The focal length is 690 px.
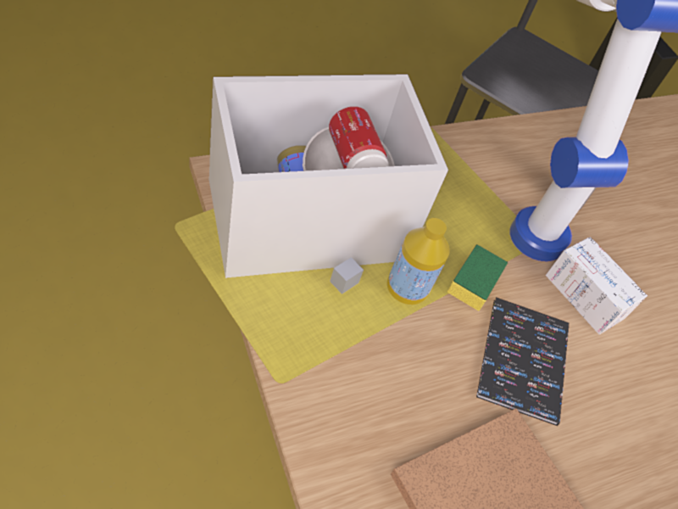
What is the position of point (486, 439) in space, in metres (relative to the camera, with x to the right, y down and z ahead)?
(0.203, 0.255, 0.947)

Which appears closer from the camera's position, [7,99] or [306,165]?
[306,165]

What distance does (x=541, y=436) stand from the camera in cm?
99.2

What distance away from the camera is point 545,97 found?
7.245 ft

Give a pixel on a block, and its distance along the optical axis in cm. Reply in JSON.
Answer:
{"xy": [346, 275], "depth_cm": 104.9}

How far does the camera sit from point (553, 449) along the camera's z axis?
0.98 metres

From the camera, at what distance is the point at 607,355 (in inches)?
43.18

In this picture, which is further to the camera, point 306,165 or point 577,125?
point 577,125

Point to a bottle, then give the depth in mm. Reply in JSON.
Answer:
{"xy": [419, 263], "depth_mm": 999}

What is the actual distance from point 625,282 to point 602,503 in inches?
13.69

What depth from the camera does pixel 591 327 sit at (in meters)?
1.12

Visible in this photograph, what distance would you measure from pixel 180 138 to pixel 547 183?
4.958 ft

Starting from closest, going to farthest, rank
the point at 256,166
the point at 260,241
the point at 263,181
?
the point at 263,181 → the point at 260,241 → the point at 256,166

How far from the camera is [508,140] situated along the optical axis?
1362 mm

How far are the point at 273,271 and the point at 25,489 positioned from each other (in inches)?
41.33

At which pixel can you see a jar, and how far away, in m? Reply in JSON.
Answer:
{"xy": [357, 139], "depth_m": 0.976}

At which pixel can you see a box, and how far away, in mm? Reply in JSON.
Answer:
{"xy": [595, 285], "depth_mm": 1086}

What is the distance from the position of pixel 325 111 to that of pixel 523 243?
40.5cm

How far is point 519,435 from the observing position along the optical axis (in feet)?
3.15

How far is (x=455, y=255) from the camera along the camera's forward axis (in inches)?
45.67

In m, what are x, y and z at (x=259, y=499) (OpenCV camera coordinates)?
(-0.203, 0.627, 1.759)
